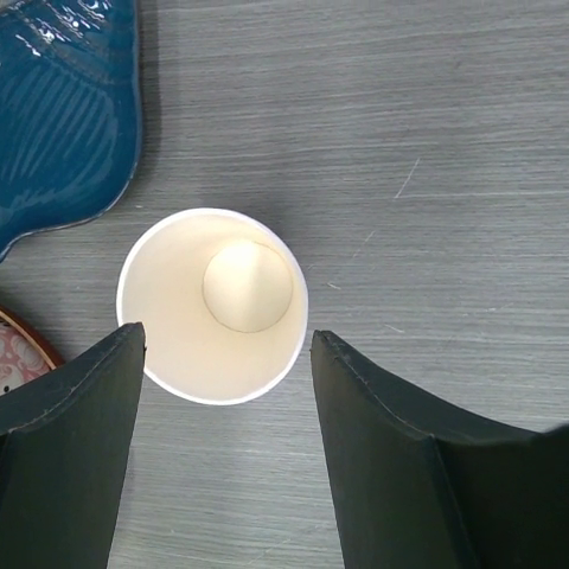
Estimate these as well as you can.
narrower than 10 centimetres, the white mug seen at (212, 283)? Write 1 for yes and 0 for no.
=> 1
Guess how far the white mug seen at (212, 283) is from the lens. Answer in centimeters. Roughly is fine. Tell me briefly.
=> In this image, the depth of the white mug seen at (212, 283) is roughly 31 centimetres.
